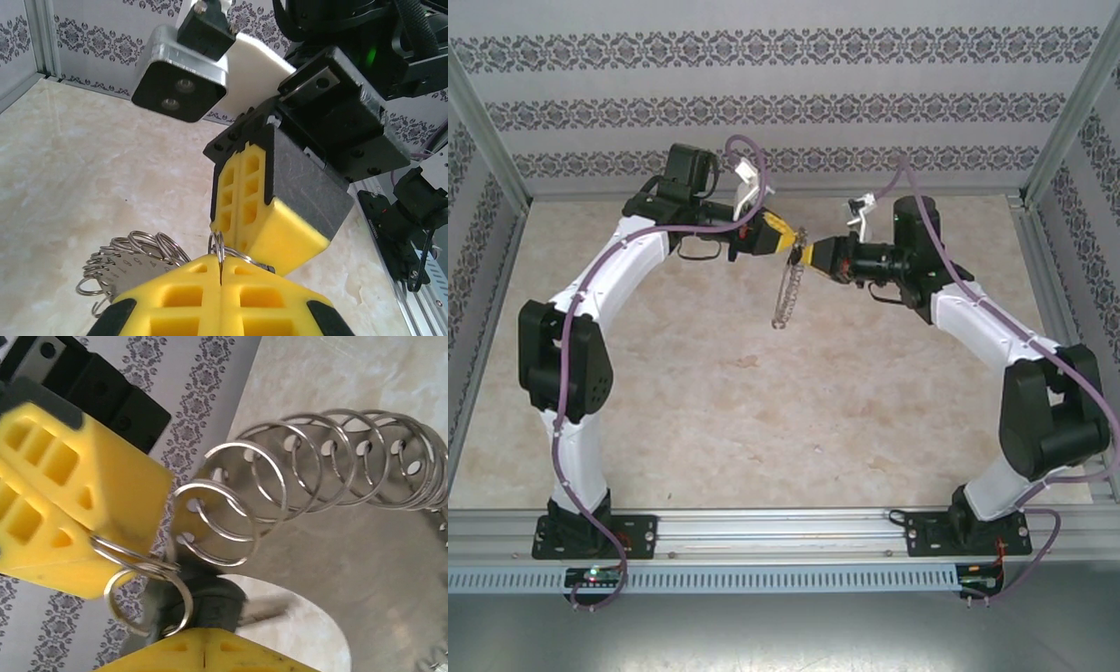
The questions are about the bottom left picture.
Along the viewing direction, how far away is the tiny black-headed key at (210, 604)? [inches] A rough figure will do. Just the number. 4
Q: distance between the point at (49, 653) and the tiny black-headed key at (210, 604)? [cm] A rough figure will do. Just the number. 81
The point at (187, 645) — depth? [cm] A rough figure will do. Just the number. 8
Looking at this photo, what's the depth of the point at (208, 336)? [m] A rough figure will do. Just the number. 0.73
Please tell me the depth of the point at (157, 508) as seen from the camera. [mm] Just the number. 101
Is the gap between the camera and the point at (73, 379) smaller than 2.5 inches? No.
